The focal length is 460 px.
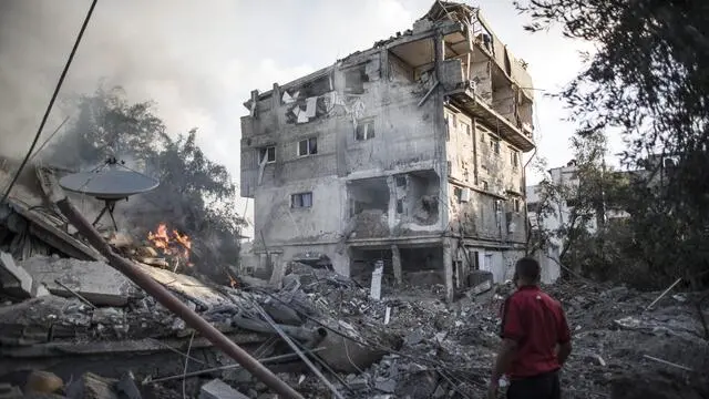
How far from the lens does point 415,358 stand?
6.25m

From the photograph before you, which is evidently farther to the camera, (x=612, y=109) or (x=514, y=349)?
(x=612, y=109)

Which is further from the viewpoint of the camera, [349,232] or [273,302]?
[349,232]

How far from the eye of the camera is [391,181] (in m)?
20.9

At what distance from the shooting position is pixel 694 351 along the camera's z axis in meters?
6.62

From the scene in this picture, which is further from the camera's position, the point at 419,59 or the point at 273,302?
the point at 419,59

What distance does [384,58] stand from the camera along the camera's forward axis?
21594 millimetres

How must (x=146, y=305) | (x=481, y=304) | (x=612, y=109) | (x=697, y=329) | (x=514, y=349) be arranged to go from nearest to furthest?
1. (x=514, y=349)
2. (x=612, y=109)
3. (x=146, y=305)
4. (x=697, y=329)
5. (x=481, y=304)

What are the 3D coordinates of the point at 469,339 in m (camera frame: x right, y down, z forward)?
(2.57, 3.14, 10.29)

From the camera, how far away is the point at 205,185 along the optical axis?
22.5 metres

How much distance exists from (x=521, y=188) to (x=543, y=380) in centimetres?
2744

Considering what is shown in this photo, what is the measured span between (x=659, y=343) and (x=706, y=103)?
6.34 metres

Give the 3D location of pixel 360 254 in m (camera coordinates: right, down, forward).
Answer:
(0.30, 2.66, 22.28)

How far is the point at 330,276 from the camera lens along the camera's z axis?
58.7 feet

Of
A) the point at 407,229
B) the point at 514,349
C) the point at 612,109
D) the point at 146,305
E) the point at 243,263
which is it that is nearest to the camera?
the point at 514,349

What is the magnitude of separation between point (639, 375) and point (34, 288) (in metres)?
6.84

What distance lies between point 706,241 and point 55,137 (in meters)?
18.2

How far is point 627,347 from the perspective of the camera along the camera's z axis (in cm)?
862

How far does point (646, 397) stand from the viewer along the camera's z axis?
412cm

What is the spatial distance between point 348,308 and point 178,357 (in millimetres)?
8716

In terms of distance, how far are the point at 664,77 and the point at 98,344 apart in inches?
236

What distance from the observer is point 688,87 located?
144 inches

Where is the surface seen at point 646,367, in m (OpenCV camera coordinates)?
(4.34, 2.50, 6.83)
